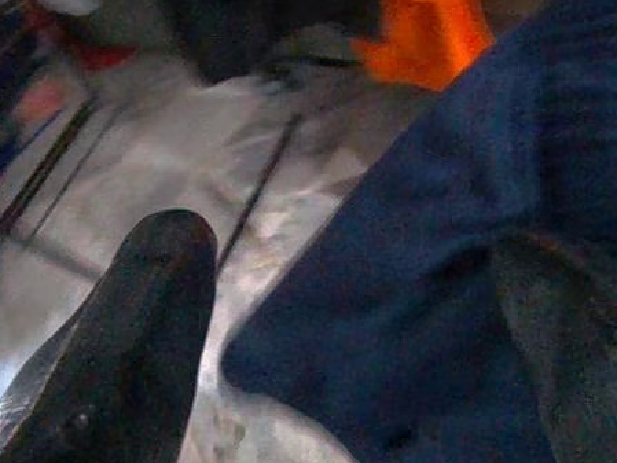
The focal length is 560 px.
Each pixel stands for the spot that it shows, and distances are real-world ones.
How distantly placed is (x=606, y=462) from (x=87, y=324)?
6.5 centimetres

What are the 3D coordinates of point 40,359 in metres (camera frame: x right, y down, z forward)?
(-0.031, 0.015, 0.065)

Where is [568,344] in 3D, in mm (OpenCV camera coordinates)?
(36, 16, 76)

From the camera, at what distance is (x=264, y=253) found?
41.09 inches

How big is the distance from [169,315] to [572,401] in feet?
0.180

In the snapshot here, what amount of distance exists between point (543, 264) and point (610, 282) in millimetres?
15

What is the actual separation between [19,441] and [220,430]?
0.915m

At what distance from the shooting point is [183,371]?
0.079 metres

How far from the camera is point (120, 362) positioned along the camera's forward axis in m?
0.063

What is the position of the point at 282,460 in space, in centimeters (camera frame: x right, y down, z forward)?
(-3.8, 34.4, 84.6)

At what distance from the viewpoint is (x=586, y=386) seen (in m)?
0.071

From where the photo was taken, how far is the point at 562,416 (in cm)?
7.8

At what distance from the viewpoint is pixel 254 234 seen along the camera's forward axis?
1.080 m

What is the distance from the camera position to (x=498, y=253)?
100 mm

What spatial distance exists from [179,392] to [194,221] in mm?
30

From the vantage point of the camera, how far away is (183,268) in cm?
8.1

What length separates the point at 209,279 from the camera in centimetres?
9.8

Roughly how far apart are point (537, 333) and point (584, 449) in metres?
0.018
